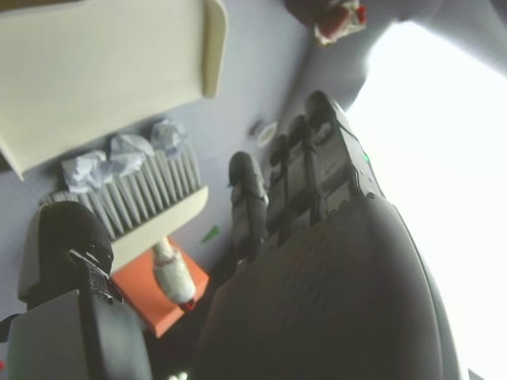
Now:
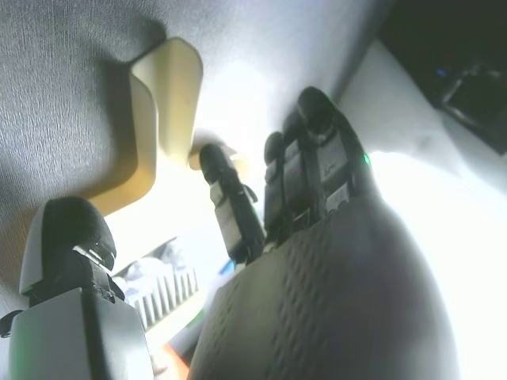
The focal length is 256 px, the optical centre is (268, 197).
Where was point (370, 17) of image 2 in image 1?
out of view
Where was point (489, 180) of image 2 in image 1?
out of view
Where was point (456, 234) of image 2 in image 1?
[484, 119]
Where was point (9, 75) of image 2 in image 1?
out of view
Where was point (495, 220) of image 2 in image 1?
out of view
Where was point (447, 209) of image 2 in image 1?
[477, 86]
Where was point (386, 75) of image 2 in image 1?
out of view
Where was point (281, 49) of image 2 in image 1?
out of view
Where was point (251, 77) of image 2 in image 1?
out of view
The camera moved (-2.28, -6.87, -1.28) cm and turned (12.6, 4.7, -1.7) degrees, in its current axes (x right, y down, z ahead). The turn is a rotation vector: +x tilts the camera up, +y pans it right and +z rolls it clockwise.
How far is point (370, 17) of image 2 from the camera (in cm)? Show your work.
In image 1: out of view, so can't triangulate
Depth ≈ 26.7 cm
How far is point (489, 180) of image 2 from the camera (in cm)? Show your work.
In image 1: out of view, so can't triangulate
Depth ≈ 29.9 cm
